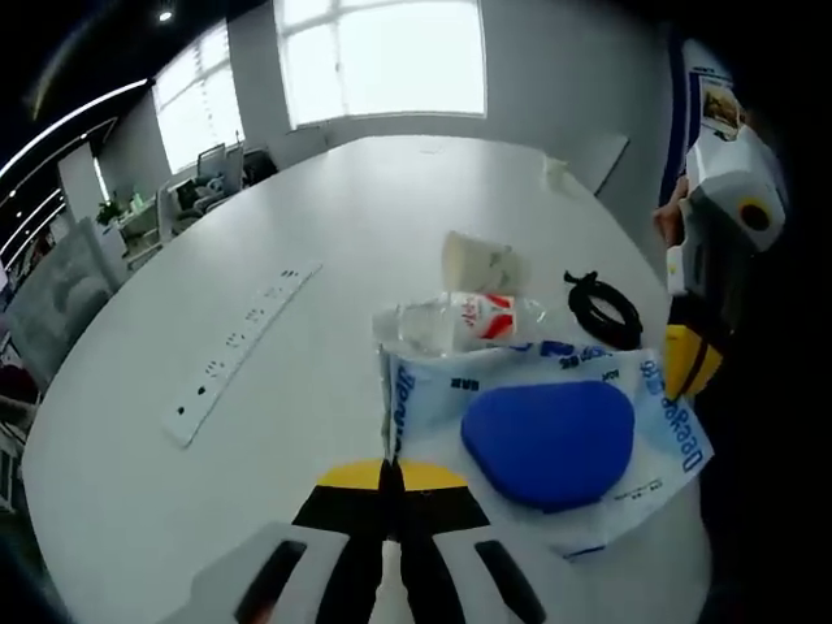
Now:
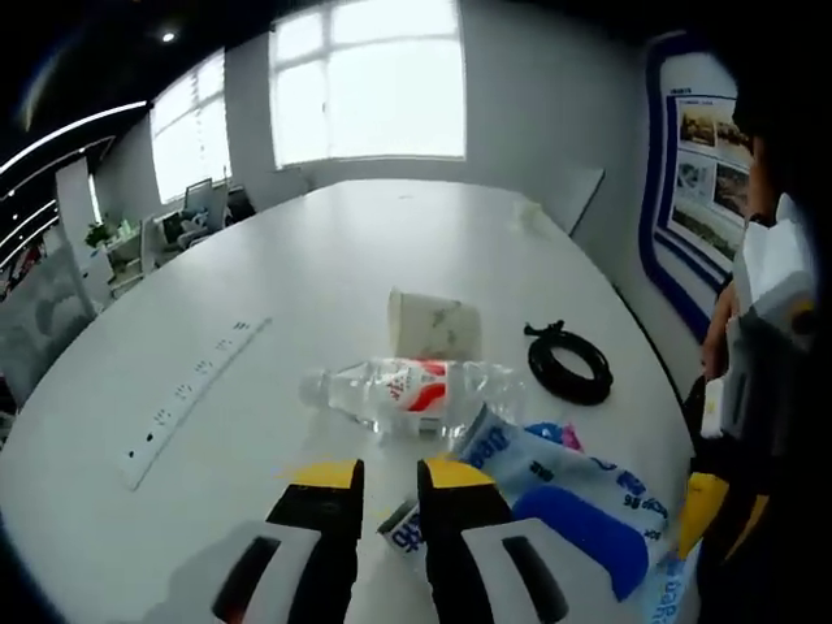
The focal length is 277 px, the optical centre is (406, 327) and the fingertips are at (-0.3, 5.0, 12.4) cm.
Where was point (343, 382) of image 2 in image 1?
[415, 315]
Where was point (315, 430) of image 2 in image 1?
[383, 365]
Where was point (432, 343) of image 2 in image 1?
[488, 281]
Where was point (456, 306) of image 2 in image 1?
[508, 250]
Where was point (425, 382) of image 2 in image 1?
[495, 313]
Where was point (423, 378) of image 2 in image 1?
[492, 309]
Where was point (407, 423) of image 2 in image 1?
[479, 350]
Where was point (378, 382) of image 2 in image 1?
[454, 312]
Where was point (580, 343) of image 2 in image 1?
[613, 294]
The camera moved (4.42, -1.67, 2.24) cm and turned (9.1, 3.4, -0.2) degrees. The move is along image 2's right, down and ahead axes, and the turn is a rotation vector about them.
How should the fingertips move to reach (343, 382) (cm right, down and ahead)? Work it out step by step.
Match in image 1: (415, 315)
Lens distortion: small
With the camera's turn undone = (415, 315) rotated by (-9.1, -3.4, 0.2) degrees = (398, 359)
Shift in x = 398 - 343 = 55 px
Pixels from centre = 398 - 406 = -8 px
Depth = (focal length × move right - pixels from centre × move ahead) / shift = (277 × 4.42 - (-8) × 2.24) / 55 = (1224.34 - (-17.92)) / 55 = 1242.26 / 55 = 22.6 cm
Right of the camera ≈ -5.3 cm
Down from the camera ≈ 4.5 cm
Offset = (right, down, depth) - fingertips = (-5.3, 4.5, 22.6) - (-0.3, 5.0, 12.4) = (-5.0, -0.5, 10.2) cm
Between the fingers? no
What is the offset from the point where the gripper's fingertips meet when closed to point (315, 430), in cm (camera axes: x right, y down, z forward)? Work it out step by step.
Match in image 1: (383, 365)
Lens distortion: too large to triangulate
Estimated depth ≈ 22.5 cm
Right of the camera ≈ -8.1 cm
Down from the camera ≈ 9.2 cm
Offset = (right, down, depth) - fingertips = (-8.1, 9.2, 22.5) - (-0.3, 5.0, 12.4) = (-7.8, 4.2, 10.1) cm
Between the fingers? no
